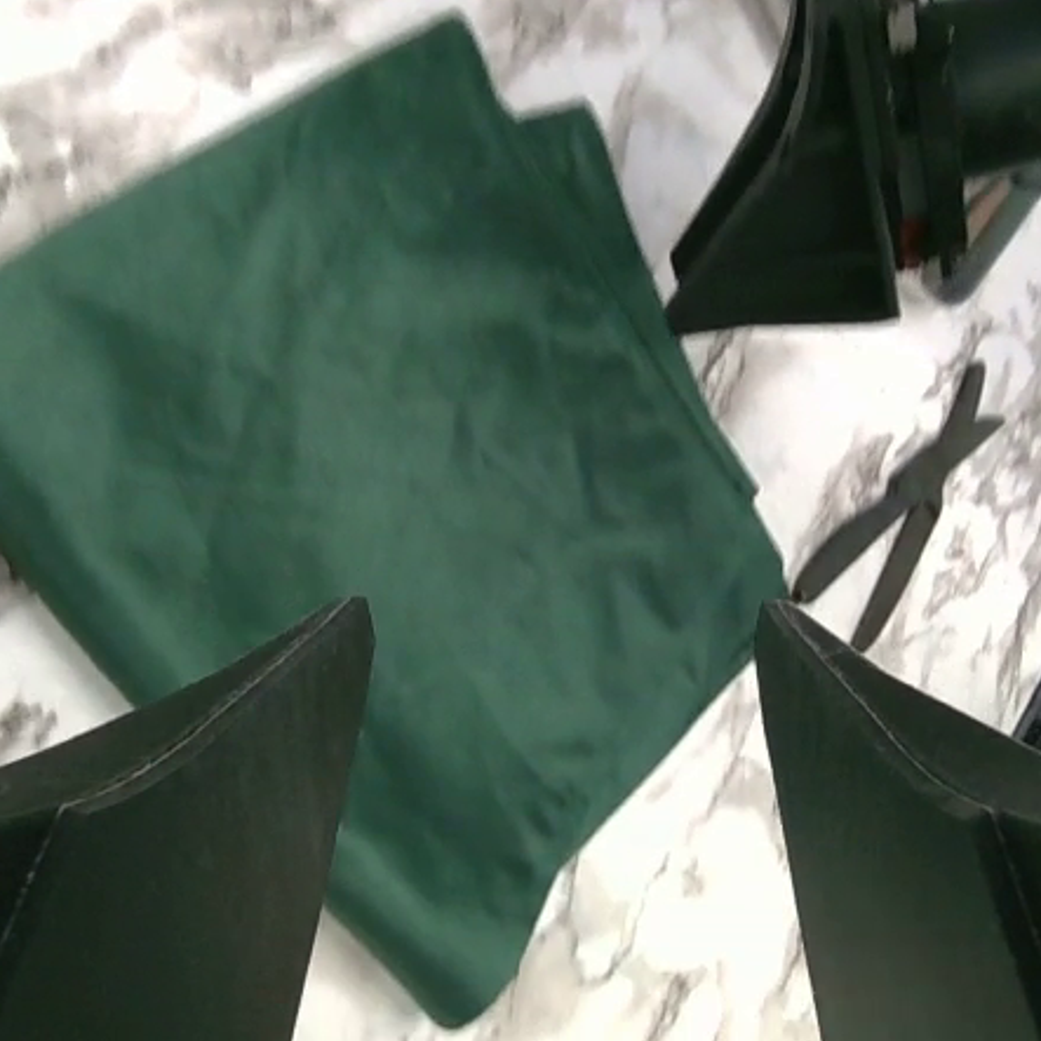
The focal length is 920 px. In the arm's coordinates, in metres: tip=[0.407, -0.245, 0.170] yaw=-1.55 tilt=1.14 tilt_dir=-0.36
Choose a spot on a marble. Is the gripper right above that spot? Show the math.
Marble: pixel (27, 71)
Spot straight below the gripper: (246, 626)
Error right in the image ≈ -0.067 m
Error up in the image ≈ 0.146 m
Image right, in the arm's axes = (cos(yaw), sin(yaw)) = (cos(-1.55), sin(-1.55)) = (0.021, -1.000)
Image up, in the arm's axes = (-sin(yaw), cos(yaw)) = (1.000, 0.021)
Move = error right · image right + error up · image up = -0.067 · (0.021, -1.000) + 0.146 · (1.000, 0.021) = (0.145, 0.070) m
Goal = tip + move = (0.407, -0.245) + (0.145, 0.070) = (0.552, -0.175) m
Distance to move = √(0.145² + 0.070²) = 0.161 m
Lined up (within 0.02 m)? 0.161 ≥ 0.02, so no
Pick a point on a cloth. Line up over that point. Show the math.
Cloth: pixel (356, 353)
Spot straight below the gripper: (246, 626)
Error right in the image ≈ 0.030 m
Error up in the image ≈ 0.087 m
Image right, in the arm's axes = (cos(yaw), sin(yaw)) = (cos(-1.55), sin(-1.55)) = (0.021, -1.000)
Image up, in the arm's axes = (-sin(yaw), cos(yaw)) = (1.000, 0.021)
Move = error right · image right + error up · image up = 0.030 · (0.021, -1.000) + 0.087 · (1.000, 0.021) = (0.088, -0.028) m
Goal = tip + move = (0.407, -0.245) + (0.088, -0.028) = (0.495, -0.273) m
Distance to move = √(0.088² + (-0.028)²) = 0.092 m
Lined up to begin with (within 0.02 m)? 0.092 ≥ 0.02, so no
